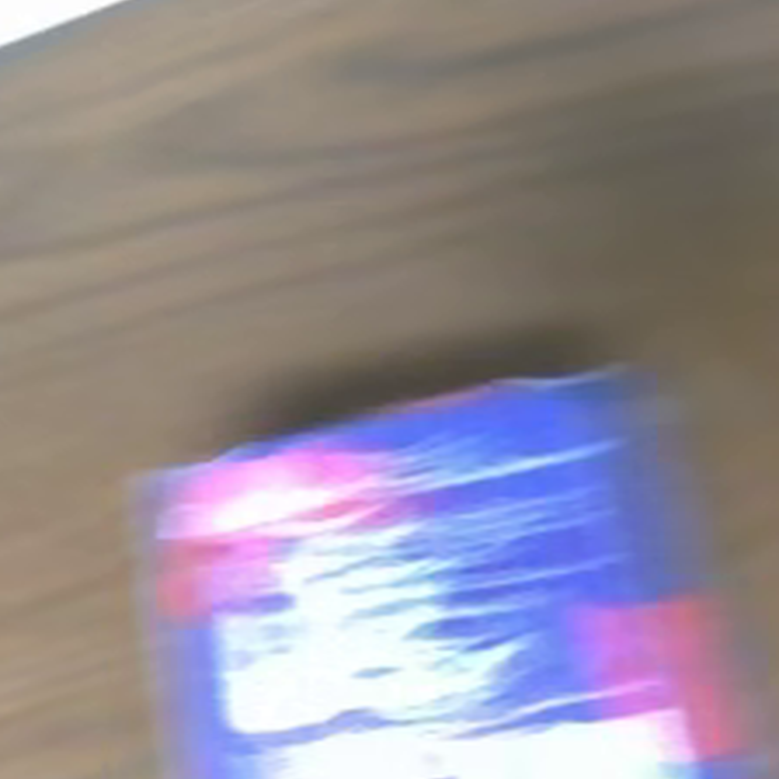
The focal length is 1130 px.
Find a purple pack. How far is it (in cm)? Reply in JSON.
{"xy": [443, 669], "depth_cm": 27.8}
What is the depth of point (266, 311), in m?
0.397
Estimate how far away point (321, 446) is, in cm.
30.9
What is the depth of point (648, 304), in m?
0.361
